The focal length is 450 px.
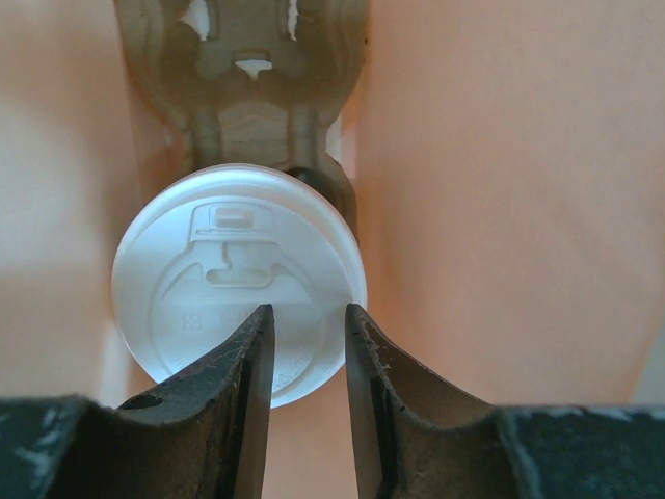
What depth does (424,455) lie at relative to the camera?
4.8 centimetres

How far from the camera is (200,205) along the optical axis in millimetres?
144

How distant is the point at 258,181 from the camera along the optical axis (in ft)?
0.469

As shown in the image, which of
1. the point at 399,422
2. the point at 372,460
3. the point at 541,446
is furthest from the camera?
the point at 372,460

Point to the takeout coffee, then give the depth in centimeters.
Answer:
(238, 261), 15.2 centimeters

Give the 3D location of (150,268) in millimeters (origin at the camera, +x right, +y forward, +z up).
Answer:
(-63, 152, -7)

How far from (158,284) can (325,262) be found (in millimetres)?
58

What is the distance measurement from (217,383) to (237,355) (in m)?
0.016

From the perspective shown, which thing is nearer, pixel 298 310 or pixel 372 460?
pixel 372 460

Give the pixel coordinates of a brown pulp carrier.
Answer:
(239,94)

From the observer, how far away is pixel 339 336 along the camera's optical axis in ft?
0.524

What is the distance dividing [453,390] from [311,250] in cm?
7.8

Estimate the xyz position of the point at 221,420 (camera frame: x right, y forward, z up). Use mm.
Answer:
(-17, 66, -26)

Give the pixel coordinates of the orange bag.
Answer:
(526, 208)

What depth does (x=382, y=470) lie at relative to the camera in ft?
0.232

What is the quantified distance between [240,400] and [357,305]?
0.219 feet

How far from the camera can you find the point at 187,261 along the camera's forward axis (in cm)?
15.1

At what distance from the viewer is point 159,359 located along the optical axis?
0.161 m

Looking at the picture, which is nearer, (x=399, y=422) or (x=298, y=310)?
(x=399, y=422)

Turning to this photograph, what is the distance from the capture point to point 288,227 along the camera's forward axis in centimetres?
14.8
